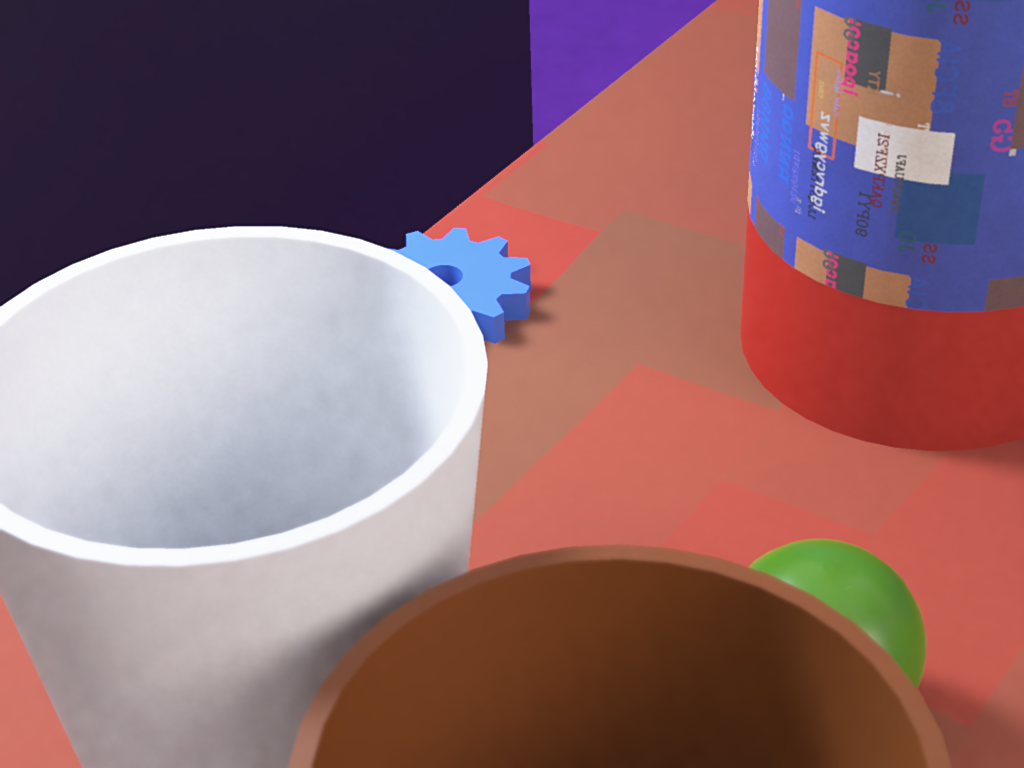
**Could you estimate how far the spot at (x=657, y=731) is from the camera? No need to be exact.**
271 mm

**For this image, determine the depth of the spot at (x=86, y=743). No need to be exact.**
281 mm

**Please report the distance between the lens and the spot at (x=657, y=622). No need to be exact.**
261 mm

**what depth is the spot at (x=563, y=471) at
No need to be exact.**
416 mm

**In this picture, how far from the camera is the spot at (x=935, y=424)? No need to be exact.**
413 mm

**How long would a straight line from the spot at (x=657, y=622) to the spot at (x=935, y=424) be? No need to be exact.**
173 mm

